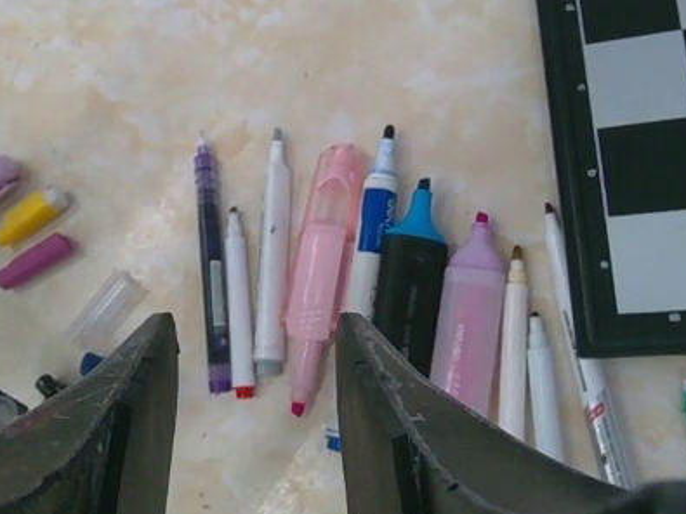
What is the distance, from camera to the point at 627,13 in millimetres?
303

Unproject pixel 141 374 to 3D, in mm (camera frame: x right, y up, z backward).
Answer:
(-29, -17, -106)

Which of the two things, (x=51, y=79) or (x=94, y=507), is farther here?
(x=51, y=79)

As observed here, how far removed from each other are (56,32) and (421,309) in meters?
0.255

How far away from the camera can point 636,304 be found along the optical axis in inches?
11.00

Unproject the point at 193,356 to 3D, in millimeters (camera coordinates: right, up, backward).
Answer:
(-68, -45, -337)

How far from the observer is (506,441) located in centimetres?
8.9

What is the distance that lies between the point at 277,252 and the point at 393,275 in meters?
0.055

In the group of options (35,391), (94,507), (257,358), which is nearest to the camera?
(94,507)

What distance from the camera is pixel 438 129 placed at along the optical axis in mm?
333

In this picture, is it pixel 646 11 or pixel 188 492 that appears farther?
pixel 188 492

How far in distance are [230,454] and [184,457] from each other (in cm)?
2.1

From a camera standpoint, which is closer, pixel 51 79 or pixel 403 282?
pixel 403 282

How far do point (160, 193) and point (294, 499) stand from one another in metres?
0.155

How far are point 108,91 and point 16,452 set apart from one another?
33.1 centimetres

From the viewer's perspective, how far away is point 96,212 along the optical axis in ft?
1.199

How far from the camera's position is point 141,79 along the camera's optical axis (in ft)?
1.235

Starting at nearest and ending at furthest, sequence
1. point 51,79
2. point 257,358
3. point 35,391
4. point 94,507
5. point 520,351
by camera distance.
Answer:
point 94,507
point 520,351
point 257,358
point 35,391
point 51,79

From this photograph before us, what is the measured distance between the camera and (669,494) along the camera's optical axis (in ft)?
0.120

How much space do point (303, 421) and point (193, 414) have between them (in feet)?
0.166

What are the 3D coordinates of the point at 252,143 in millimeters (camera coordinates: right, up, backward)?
(-43, 54, -353)

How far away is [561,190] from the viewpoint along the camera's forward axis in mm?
296

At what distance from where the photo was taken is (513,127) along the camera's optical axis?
325mm
